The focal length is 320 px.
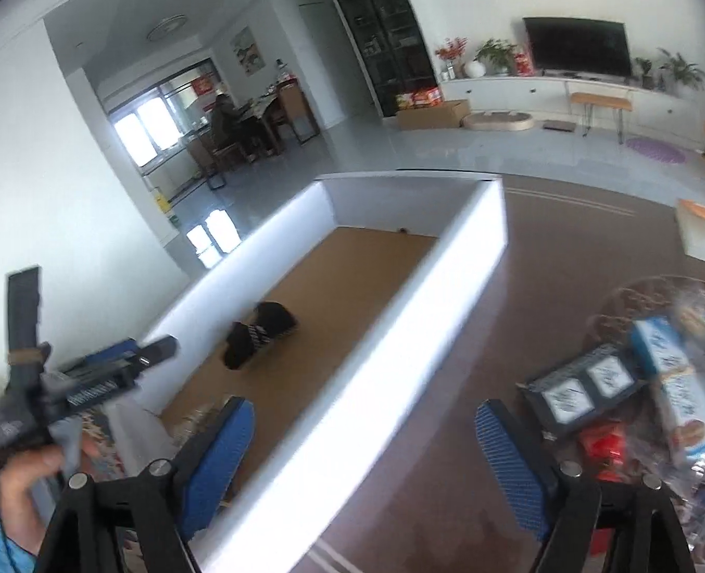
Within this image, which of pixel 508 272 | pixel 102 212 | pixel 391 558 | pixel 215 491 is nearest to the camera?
pixel 215 491

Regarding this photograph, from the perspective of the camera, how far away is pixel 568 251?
33.9 cm

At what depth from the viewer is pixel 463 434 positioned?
23.3 centimetres

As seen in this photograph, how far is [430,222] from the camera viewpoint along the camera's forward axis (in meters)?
0.446

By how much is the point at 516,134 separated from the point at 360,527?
104.54 inches

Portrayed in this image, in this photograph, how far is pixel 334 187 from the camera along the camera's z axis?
52.9 centimetres

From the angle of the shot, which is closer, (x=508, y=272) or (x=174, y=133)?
(x=508, y=272)

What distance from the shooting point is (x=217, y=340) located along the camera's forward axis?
0.448m

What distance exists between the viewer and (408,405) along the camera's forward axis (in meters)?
0.271

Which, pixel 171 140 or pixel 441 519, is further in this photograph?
pixel 171 140

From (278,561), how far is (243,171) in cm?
448.5

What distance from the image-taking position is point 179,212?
3.762 m

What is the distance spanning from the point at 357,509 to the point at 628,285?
0.367 meters

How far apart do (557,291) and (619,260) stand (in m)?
0.112

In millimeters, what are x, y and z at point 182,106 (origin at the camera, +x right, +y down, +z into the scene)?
(-2708, -2939, 4023)

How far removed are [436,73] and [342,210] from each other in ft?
9.379

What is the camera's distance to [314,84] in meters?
3.706

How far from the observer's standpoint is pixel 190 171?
4362mm

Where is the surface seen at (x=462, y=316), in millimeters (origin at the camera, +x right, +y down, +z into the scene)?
(116, 30, 324)

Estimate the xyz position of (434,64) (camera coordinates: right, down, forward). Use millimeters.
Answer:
(750, -2145, 2458)

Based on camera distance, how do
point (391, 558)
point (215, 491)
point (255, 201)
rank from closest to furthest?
point (215, 491) < point (391, 558) < point (255, 201)

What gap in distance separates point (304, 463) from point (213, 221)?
9.977 ft

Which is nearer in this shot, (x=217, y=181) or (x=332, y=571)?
(x=332, y=571)
